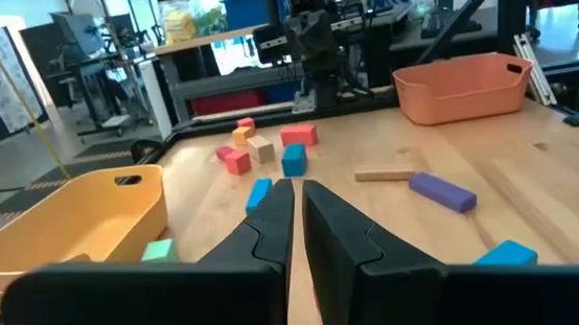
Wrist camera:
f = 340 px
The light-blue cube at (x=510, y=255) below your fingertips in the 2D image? yes
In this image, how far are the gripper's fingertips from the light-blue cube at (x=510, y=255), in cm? 26.9 centimetres
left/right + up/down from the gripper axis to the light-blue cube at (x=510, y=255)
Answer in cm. right 19.2 centimetres and down 13.1 centimetres
